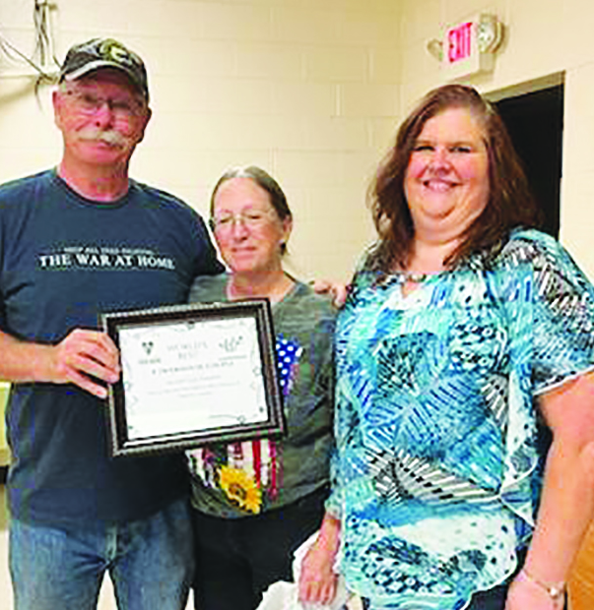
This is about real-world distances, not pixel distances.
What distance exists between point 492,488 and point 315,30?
3577mm

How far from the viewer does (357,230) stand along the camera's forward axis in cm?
444

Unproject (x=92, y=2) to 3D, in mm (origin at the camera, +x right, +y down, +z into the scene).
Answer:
(-1066, -1575, 3897)

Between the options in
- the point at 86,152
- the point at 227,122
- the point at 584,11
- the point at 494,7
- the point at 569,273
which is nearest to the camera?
the point at 569,273

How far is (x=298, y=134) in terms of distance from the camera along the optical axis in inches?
168

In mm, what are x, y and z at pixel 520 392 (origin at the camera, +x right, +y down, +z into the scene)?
(337, 131, 1131)

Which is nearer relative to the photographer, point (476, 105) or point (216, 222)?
point (476, 105)

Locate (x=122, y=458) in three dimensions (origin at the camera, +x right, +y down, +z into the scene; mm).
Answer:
(-327, 289, 1401)

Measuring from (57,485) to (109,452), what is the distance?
0.18 m

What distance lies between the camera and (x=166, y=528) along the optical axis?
1.51m

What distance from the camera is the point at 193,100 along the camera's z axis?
4104 mm

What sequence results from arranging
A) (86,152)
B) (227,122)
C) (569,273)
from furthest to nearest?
1. (227,122)
2. (86,152)
3. (569,273)

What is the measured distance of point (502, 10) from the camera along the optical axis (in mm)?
3452

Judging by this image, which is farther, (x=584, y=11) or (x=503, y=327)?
(x=584, y=11)

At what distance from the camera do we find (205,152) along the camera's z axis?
4145 millimetres

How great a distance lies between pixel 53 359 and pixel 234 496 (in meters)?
0.44

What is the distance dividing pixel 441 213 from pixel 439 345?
229mm

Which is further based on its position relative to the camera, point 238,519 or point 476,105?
point 238,519

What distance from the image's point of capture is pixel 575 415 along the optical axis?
1.12 meters

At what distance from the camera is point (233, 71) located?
13.6ft

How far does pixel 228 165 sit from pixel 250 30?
744 millimetres

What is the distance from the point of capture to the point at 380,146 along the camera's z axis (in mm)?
4453

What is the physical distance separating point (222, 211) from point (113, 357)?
40cm
